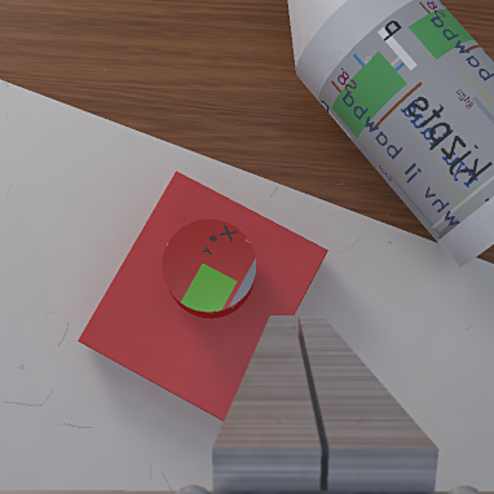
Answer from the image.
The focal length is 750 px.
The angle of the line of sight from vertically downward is 12°.
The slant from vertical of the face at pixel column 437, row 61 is 88°.
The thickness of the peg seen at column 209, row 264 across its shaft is 3.9 cm.
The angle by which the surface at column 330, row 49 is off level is 49°.
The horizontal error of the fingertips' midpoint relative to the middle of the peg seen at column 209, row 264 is 5.2 cm.
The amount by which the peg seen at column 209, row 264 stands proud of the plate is 2.3 cm.
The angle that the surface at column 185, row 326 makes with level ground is 0°.
